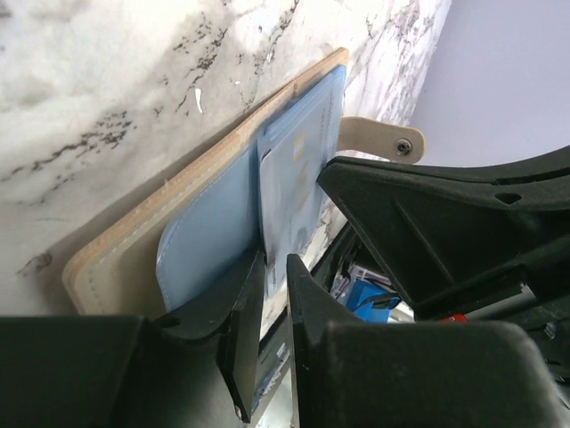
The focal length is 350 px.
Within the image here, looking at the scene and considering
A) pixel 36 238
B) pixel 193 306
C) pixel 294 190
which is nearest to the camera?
pixel 36 238

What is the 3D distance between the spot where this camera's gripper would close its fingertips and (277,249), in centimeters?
0.9

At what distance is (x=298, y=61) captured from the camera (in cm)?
13.2

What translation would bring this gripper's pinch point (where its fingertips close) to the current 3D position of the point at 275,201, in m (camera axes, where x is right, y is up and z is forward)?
(0.002, 0.025, -0.014)

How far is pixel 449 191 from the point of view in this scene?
14.8cm

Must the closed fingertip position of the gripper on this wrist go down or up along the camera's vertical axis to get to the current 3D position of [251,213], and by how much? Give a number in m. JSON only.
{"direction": "up", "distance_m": 0.020}

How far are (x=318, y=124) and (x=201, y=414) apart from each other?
0.386 ft

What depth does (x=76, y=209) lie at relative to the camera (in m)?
0.067

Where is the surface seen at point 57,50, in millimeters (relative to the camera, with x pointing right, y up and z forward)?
(-35, 26, 53)

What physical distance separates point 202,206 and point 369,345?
0.240ft

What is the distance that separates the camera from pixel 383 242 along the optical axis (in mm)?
170

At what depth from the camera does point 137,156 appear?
7.6 centimetres

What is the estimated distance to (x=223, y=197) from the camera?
0.105 m

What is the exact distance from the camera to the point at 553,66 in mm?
553

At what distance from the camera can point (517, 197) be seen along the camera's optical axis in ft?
0.462

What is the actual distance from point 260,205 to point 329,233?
0.680 feet

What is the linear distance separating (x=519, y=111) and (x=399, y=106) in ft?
1.009

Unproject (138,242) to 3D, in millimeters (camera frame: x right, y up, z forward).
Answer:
(-34, -5, 80)

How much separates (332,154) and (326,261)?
0.629ft

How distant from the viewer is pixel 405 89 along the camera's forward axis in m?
0.437

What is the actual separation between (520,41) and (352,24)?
21.63 inches

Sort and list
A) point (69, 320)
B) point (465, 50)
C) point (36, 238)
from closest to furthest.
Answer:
point (69, 320) < point (36, 238) < point (465, 50)

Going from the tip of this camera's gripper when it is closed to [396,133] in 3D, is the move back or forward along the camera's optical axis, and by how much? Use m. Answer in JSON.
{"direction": "forward", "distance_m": 0.041}

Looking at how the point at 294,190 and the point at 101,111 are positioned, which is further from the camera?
the point at 294,190

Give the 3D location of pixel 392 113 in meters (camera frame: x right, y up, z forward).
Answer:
(0.123, 0.123, 0.408)

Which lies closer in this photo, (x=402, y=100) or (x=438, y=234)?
(x=438, y=234)

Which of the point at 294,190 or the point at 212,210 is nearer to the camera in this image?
the point at 212,210
